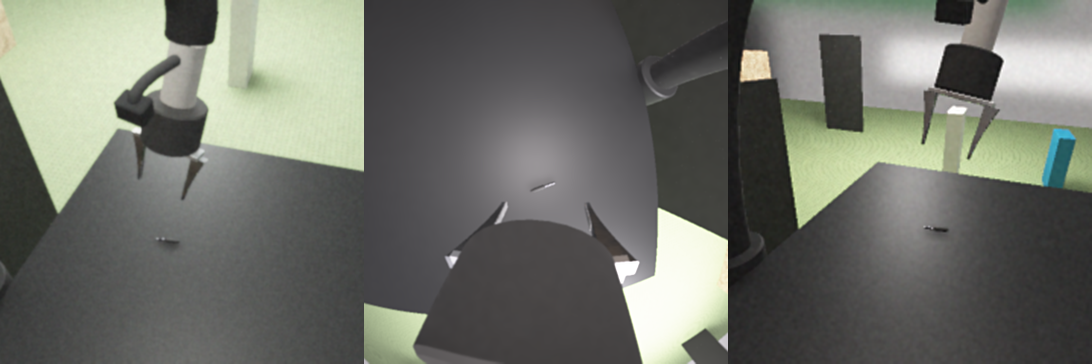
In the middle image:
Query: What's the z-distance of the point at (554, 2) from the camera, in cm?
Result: 25.5
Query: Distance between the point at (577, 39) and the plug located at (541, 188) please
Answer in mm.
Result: 277
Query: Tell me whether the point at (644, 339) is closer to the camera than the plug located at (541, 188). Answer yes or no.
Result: no
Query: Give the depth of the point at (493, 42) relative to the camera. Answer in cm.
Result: 26.3
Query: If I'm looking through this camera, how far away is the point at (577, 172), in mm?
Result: 307
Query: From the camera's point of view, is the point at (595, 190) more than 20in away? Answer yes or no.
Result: no
